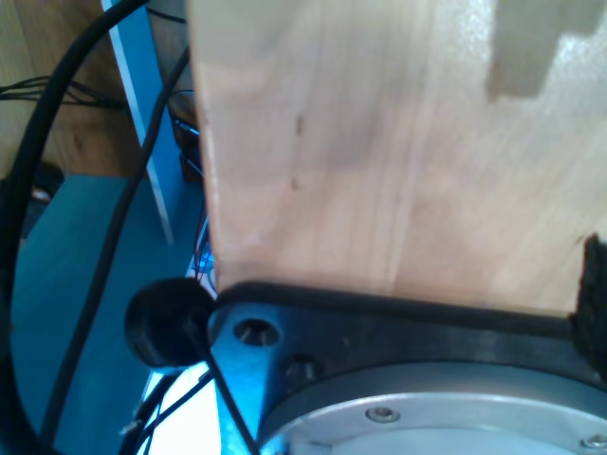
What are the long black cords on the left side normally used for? Cords like these are normally used to carry power or signals between pieces of equipment.
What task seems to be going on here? No clear task is visible
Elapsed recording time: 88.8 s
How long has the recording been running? The recording has been running for 88.8 s.
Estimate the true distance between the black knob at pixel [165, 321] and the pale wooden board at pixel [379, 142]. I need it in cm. 8.3
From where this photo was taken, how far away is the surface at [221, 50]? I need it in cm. 10.4
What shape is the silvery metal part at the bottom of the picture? It looks round, with a curved rim showing.
